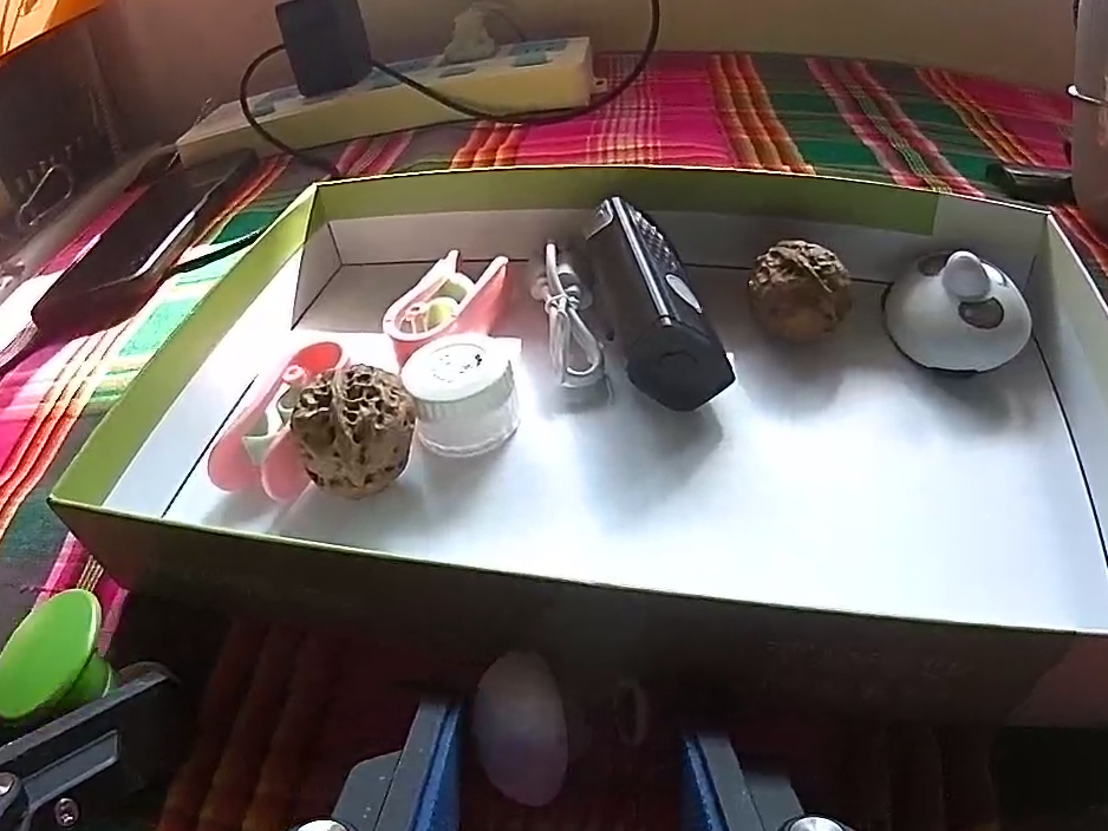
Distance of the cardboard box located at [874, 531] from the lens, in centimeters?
Estimated at 14.9 cm.
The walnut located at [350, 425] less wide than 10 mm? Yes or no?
No.
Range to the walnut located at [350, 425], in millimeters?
Estimated at 150 mm.
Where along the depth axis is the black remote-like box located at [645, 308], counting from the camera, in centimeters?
Depth: 16.3 cm.
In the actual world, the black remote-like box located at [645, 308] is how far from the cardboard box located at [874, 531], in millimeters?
About 72 mm.
